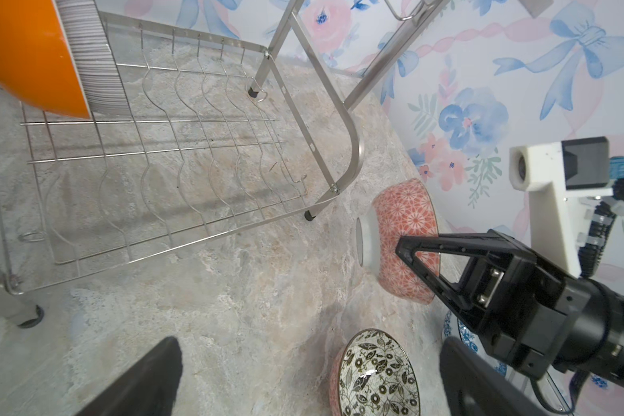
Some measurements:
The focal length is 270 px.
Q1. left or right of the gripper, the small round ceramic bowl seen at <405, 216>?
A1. right

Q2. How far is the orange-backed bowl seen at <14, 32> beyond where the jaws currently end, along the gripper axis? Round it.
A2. approx. 15 cm

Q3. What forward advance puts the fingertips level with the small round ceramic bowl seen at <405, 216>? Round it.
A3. approx. 14 cm

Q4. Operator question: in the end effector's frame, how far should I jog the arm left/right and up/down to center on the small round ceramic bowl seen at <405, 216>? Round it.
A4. 8 cm right / 3 cm down

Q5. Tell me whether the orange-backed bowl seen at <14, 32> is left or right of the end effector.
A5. left

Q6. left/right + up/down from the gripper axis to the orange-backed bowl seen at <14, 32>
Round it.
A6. 20 cm left / 10 cm up

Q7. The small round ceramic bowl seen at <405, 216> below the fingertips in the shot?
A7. no

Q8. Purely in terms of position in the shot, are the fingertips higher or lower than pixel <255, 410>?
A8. higher

